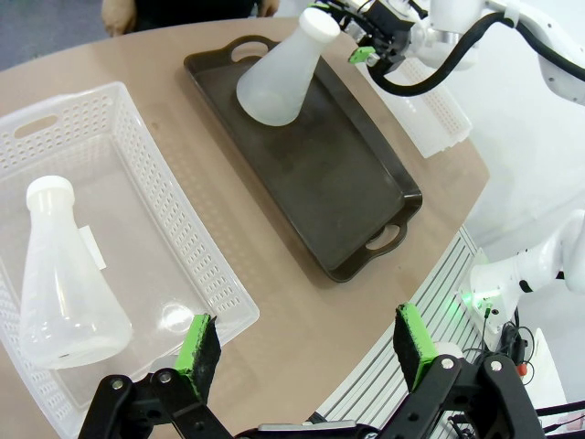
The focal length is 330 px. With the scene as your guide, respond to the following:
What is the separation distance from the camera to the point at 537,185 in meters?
1.260

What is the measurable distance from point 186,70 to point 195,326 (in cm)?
43.2

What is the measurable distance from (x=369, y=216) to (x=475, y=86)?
3.998 feet

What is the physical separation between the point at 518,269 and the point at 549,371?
61.5 cm

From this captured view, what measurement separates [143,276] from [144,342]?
0.068m

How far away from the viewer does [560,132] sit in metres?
1.076

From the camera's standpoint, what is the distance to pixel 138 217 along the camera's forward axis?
33.6 centimetres

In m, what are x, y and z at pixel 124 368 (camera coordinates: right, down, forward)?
(-0.164, 0.141, 0.275)

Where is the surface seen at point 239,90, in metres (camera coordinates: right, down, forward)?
(-0.078, -0.196, 0.455)

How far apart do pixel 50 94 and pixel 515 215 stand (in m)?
1.797

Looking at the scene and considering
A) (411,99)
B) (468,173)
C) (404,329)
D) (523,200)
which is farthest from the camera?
(523,200)

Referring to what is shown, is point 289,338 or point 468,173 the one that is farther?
point 468,173

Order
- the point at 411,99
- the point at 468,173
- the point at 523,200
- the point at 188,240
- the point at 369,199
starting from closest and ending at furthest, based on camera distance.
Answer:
the point at 188,240
the point at 369,199
the point at 411,99
the point at 468,173
the point at 523,200

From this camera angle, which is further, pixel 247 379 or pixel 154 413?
pixel 247 379

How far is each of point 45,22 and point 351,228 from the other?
1.833m

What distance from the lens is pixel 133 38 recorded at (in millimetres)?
413

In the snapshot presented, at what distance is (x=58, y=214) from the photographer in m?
0.244

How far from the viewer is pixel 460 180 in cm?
73.6

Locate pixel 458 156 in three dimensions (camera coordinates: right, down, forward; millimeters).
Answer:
(433, -175, 778)

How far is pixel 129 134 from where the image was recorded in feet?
1.046

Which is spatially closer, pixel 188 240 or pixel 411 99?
pixel 188 240

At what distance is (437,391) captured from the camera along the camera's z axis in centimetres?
8.0

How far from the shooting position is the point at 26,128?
255 mm
